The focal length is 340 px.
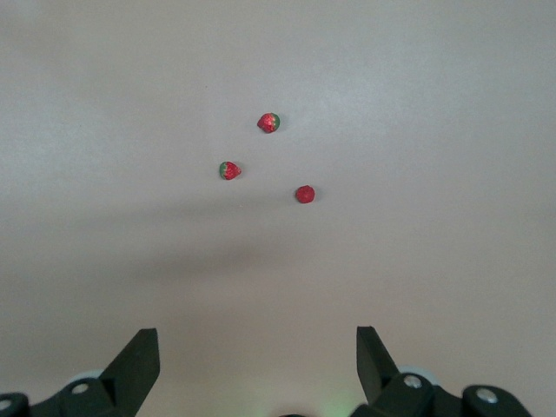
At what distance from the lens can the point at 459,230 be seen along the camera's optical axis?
622 mm

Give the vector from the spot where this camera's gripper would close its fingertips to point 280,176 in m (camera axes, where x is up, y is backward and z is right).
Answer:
(0.120, -0.448, 0.011)

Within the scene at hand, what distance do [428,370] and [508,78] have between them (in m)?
0.570

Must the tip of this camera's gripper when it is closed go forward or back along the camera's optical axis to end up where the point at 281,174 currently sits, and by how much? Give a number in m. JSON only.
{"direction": "forward", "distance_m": 0.447}

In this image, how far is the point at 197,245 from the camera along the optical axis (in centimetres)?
63.8

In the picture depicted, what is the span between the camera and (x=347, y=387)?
0.690m

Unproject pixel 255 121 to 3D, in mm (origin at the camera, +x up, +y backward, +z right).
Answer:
(156, -593, -43)

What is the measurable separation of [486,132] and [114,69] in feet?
2.165

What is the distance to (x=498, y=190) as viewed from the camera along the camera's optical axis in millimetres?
605

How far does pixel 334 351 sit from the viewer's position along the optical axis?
0.674 m

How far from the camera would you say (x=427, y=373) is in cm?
68.0

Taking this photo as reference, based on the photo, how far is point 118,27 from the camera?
56.4cm

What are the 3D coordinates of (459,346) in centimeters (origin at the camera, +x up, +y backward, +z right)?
(-27.3, -66.8, 35.8)

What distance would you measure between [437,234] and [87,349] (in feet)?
2.392

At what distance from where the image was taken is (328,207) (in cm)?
62.1

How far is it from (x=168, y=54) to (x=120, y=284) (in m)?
0.438

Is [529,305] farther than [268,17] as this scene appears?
Yes

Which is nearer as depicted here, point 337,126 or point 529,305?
point 337,126

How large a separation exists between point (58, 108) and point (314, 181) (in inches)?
18.67

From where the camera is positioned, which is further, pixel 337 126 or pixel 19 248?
pixel 19 248

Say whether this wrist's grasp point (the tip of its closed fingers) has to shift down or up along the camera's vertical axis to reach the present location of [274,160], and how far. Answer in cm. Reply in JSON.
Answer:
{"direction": "up", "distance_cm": 14.9}

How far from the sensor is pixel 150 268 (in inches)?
25.48

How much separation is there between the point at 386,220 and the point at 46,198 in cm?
63.6

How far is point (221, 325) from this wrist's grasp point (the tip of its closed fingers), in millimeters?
541

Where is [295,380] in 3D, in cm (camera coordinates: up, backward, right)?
(-35.1, -68.9, 3.2)
